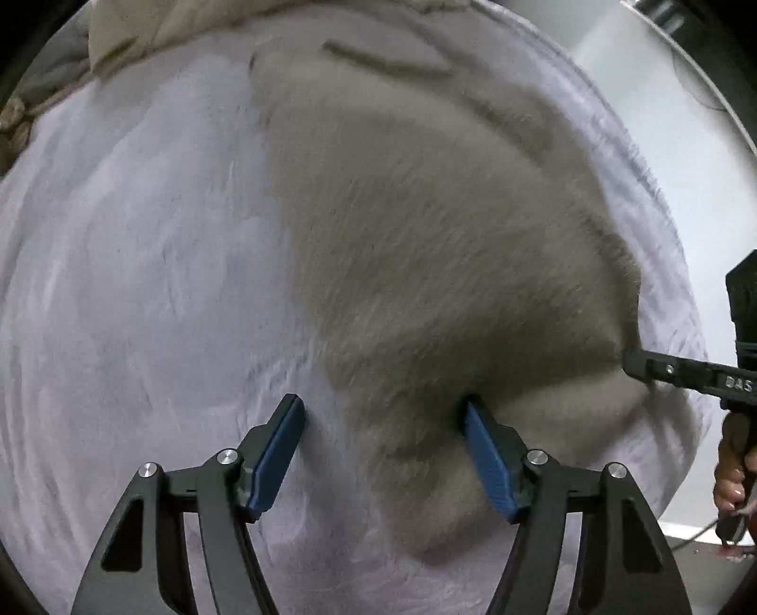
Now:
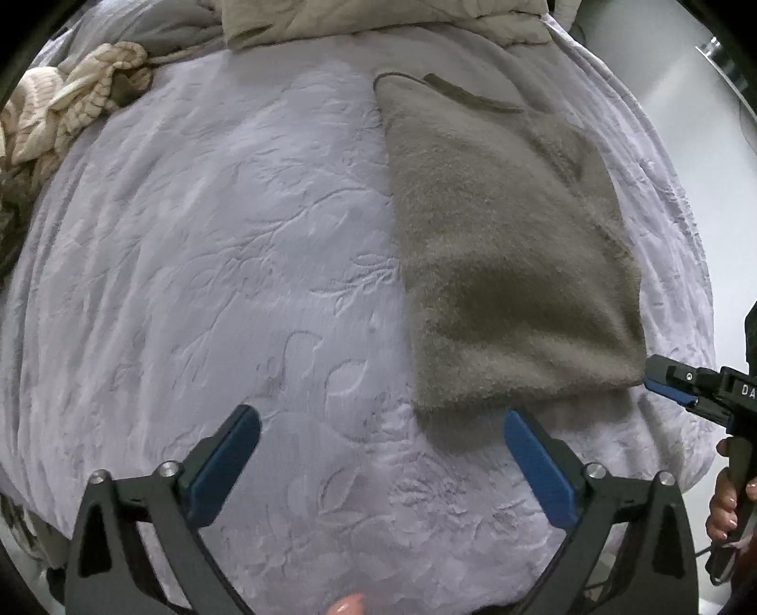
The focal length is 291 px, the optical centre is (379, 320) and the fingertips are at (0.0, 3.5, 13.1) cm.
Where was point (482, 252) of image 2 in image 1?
[450, 317]
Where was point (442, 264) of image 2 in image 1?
[386, 354]
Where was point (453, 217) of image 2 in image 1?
[391, 255]
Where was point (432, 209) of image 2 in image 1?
[353, 244]
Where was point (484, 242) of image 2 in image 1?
[452, 294]
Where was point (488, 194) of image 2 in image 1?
[440, 200]
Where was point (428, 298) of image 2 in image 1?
[372, 412]
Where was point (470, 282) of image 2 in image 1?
[438, 373]
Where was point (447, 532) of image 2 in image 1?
out of view
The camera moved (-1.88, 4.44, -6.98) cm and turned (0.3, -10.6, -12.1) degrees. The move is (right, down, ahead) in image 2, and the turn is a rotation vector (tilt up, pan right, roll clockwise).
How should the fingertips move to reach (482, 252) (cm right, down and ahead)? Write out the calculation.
In image 1: (450, 317)
Lens distortion: small
Corrected for the turn = (450, 317) rotated by (-0.3, 10.6, 12.1) degrees = (509, 340)
Disparity in y = 340 - 252 = 88 px
Pixels from centre = 340 - 320 = 20 px
Depth = (focal length * move down - pixels from centre * move ahead) / disparity = (291 * 4.44 - 20 * (-6.98)) / 88 = (1292.04 - (-139.6)) / 88 = 1431.64 / 88 = 16.3 cm
Right of the camera ~ 6.1 cm
Down from the camera ~ -4.0 cm
From the fingertips = (right, down, depth) - fingertips = (6.1, -4.0, 16.3) - (0.0, 3.5, 13.1) = (6.1, -7.5, 3.2) cm
Between the fingers? no
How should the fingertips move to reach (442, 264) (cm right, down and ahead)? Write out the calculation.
In image 1: (386, 354)
Lens distortion: small
Corrected for the turn = (386, 354) rotated by (-0.3, 10.6, 12.1) degrees = (433, 363)
Disparity in y = 363 - 264 = 99 px
Pixels from centre = 363 - 320 = 43 px
Depth = (focal length * move down - pixels from centre * move ahead) / disparity = (291 * 4.44 - 43 * (-6.98)) / 99 = (1292.04 - (-300.14)) / 99 = 1592.18 / 99 = 16.1 cm
Right of the camera ~ 3.6 cm
Down from the camera ~ -3.2 cm
From the fingertips = (right, down, depth) - fingertips = (3.6, -3.2, 16.1) - (0.0, 3.5, 13.1) = (3.6, -6.7, 3.0) cm
Between the fingers? no
